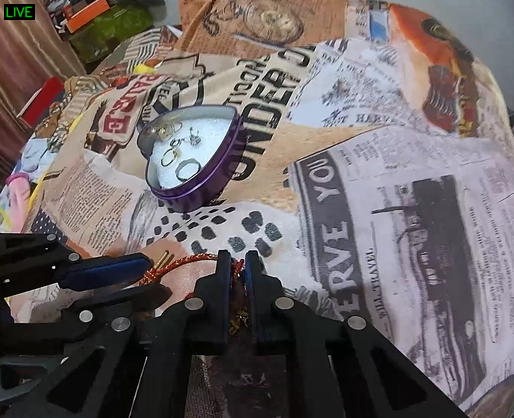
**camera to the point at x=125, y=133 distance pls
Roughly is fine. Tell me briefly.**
Close to 25 centimetres.

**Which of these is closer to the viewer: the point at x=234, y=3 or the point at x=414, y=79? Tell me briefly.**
The point at x=414, y=79, I think.

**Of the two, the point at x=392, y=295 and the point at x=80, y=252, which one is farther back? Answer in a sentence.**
The point at x=80, y=252 is farther.

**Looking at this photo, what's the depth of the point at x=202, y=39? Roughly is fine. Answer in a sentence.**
The camera is 37 centimetres from the point at x=202, y=39.

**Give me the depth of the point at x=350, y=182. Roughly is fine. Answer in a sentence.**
It's about 14 centimetres away.

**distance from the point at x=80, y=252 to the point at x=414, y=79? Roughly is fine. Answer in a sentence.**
The distance is about 46 centimetres.

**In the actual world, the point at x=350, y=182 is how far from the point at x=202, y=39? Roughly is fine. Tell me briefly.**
roughly 44 centimetres

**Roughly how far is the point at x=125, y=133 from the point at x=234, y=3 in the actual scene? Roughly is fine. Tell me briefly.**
About 38 centimetres, straight-line.

